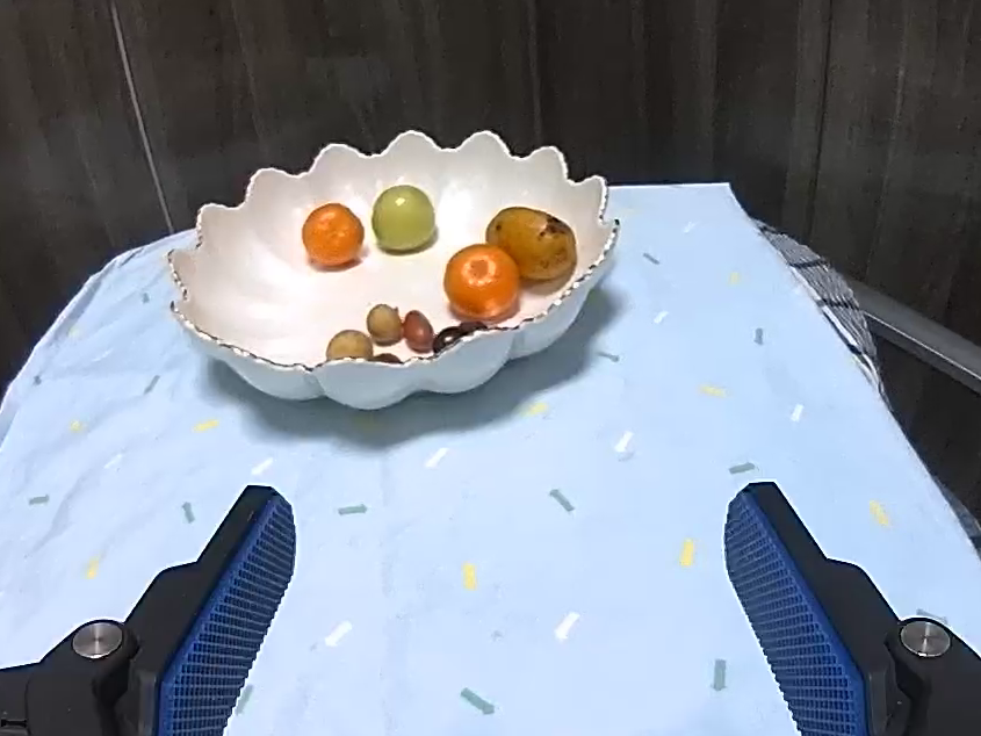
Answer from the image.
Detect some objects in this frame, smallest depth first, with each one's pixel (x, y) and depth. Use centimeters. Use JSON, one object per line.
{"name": "white scalloped bowl", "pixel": [249, 295], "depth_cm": 46.6}
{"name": "green round fruit", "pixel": [403, 217], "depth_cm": 50.3}

